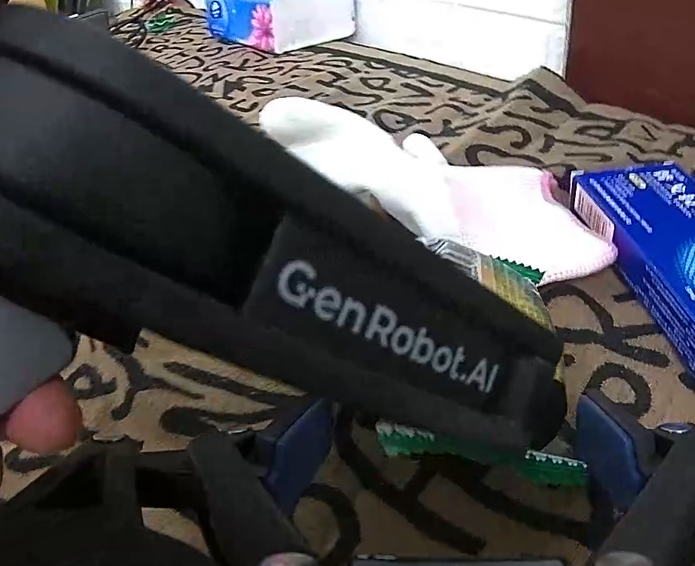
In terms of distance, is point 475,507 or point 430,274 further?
point 475,507

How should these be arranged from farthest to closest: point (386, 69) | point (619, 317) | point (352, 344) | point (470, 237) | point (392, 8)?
1. point (392, 8)
2. point (386, 69)
3. point (470, 237)
4. point (619, 317)
5. point (352, 344)

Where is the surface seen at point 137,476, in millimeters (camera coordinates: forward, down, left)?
(82, 30, 34)

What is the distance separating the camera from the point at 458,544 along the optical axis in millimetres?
135

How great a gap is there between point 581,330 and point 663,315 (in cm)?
2.9

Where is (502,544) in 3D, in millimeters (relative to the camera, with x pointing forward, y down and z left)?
(132, 68, -37)

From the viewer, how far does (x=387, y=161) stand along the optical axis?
21.0 centimetres

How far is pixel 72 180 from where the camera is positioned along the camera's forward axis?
0.041 metres

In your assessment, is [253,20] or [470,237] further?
[253,20]

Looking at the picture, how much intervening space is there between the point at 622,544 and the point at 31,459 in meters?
0.188

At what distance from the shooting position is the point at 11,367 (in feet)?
0.258

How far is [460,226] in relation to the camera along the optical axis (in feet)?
0.684

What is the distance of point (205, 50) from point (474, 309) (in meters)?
0.563

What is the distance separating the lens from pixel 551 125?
0.315m

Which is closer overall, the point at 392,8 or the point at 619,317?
the point at 619,317

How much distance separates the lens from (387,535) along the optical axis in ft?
0.463

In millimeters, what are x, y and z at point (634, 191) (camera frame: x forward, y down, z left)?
(213, -38, -118)

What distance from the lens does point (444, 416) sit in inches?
2.87

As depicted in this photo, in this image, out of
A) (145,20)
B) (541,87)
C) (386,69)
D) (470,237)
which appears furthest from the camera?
(145,20)

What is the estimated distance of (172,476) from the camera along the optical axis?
8.4 cm

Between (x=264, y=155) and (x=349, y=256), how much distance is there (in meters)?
0.015

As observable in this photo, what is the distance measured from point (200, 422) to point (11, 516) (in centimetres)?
11.4

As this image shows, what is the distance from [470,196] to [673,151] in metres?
0.143
